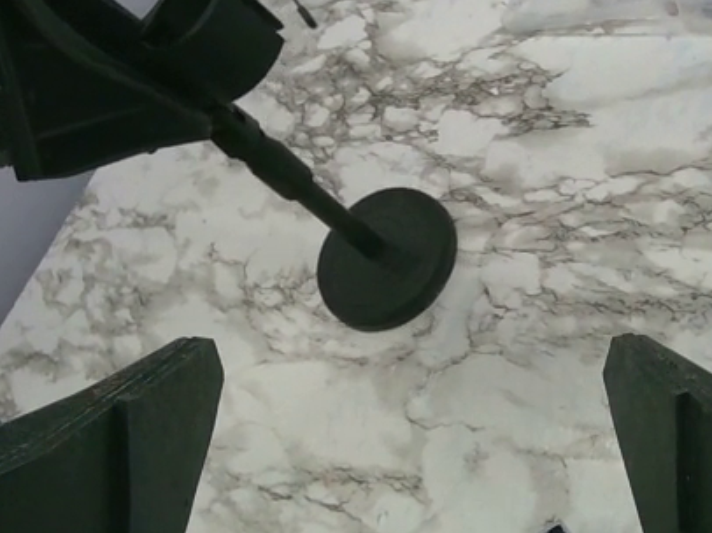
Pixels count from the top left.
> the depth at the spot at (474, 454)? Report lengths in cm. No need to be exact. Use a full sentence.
Judging by eye, the spot at (474, 454) is 40 centimetres from the camera.
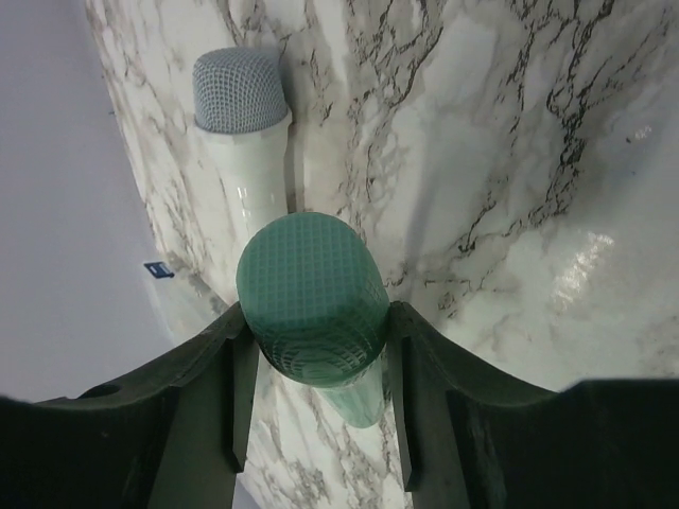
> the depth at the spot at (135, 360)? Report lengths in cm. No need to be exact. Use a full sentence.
Judging by eye, the spot at (135, 360) is 65 centimetres from the camera.
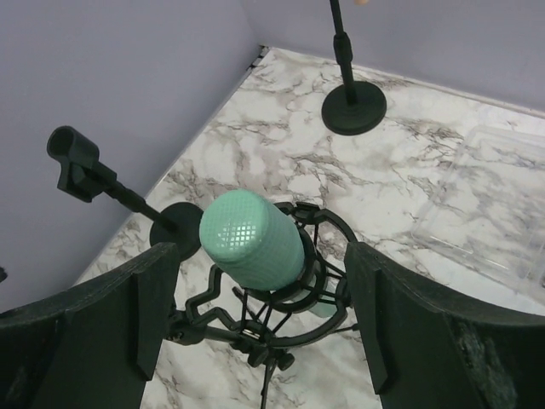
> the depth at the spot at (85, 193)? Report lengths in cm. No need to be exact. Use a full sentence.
Judging by eye, the spot at (85, 193) is 39 centimetres from the camera.
